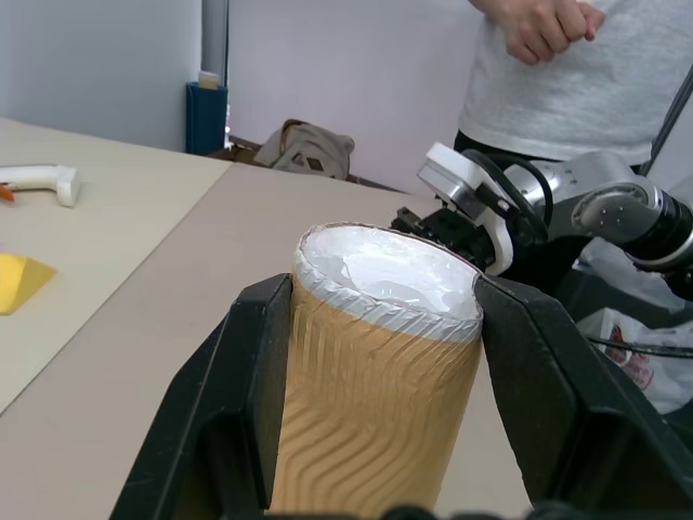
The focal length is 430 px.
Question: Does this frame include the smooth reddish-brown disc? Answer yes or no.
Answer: no

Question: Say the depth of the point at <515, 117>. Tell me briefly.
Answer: 72.5 cm, roughly.

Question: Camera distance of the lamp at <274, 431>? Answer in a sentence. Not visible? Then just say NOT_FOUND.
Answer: NOT_FOUND

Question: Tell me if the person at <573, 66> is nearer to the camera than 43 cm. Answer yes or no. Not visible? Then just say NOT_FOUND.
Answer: no

